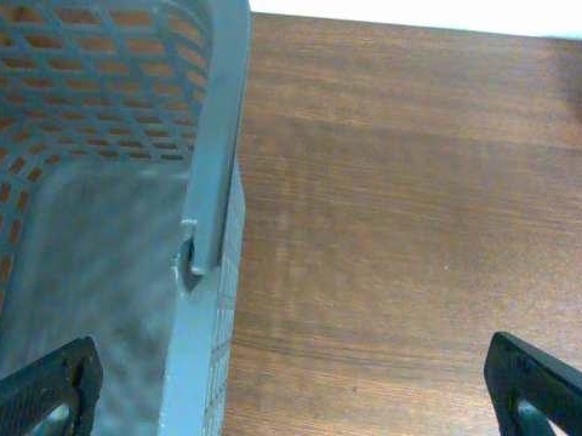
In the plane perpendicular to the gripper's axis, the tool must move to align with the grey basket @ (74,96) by 0.179 m to the left and 0.023 m up.
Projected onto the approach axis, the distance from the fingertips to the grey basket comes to 0.256 m.
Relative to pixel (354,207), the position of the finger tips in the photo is lower.
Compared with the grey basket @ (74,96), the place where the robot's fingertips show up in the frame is lower.
